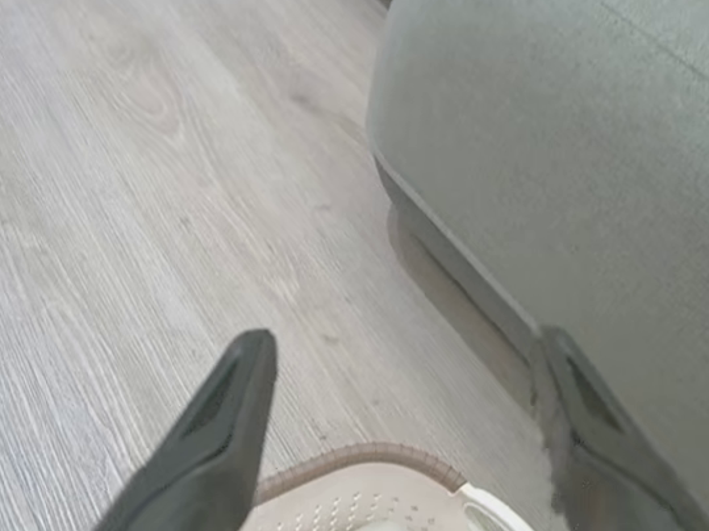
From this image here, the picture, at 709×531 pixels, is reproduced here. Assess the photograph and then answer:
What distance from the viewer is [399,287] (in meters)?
0.642

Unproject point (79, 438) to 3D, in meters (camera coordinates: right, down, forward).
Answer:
(-0.211, 0.133, 0.515)

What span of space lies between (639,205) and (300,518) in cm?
27.4

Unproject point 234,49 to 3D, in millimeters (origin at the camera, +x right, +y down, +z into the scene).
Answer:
(-153, -279, 846)

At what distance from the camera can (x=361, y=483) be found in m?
0.387

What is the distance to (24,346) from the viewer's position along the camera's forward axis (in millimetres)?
558

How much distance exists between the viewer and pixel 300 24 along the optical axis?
2.954 feet

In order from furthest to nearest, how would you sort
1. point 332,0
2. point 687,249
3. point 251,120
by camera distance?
point 332,0 > point 251,120 > point 687,249

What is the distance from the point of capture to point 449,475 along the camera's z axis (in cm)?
36.2

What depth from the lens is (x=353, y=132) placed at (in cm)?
77.0

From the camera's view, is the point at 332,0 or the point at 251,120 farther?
the point at 332,0

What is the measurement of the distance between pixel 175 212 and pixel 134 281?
0.091 meters

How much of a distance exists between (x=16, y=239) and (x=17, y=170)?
92mm

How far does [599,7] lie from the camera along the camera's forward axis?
0.375 m

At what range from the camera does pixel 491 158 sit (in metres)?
0.460

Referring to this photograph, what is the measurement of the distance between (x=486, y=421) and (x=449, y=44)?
0.319 meters

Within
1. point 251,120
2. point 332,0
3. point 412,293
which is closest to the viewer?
point 412,293

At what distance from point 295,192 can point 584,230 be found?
0.367m

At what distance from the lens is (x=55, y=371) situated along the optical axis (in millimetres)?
548

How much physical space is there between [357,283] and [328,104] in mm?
272

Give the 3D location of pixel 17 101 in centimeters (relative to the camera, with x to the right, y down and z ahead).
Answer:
(-36.5, -17.9, 73.4)

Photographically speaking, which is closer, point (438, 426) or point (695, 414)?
point (695, 414)
